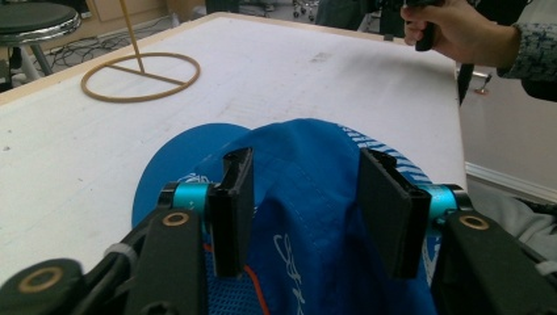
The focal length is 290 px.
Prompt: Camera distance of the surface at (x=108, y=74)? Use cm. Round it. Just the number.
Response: 41

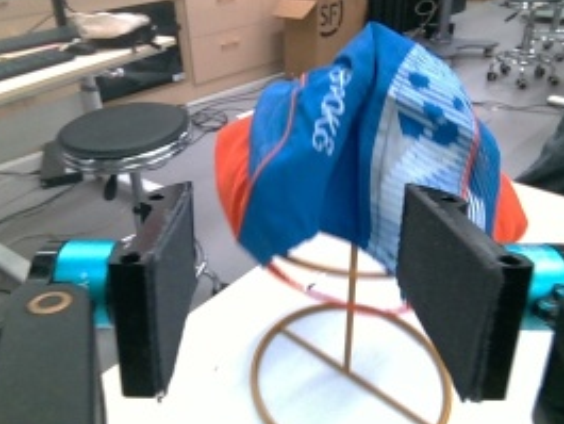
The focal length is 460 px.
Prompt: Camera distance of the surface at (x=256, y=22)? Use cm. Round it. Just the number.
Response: 295

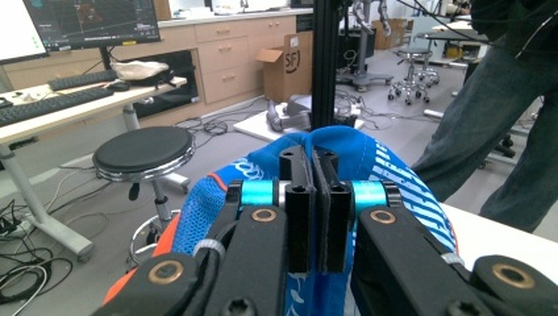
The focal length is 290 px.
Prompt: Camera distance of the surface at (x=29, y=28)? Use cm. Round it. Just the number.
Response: 111

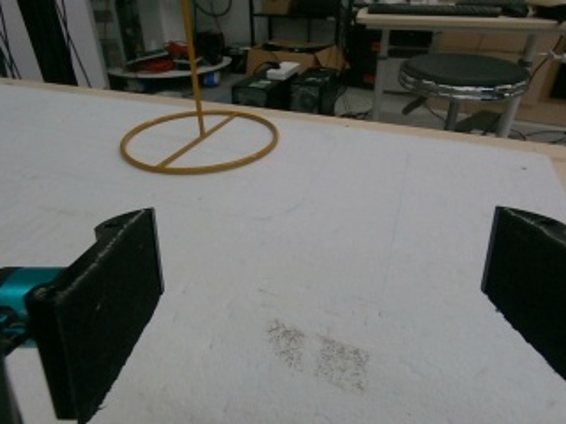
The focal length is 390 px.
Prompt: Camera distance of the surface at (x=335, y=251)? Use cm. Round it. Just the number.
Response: 24

